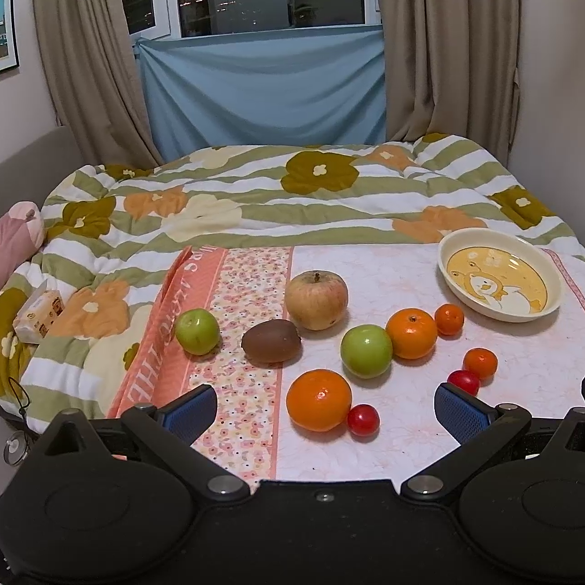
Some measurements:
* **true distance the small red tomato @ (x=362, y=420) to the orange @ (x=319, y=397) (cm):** 4.4
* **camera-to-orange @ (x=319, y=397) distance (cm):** 29.6
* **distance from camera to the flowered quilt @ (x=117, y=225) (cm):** 92.4
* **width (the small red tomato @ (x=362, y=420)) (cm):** 3.0
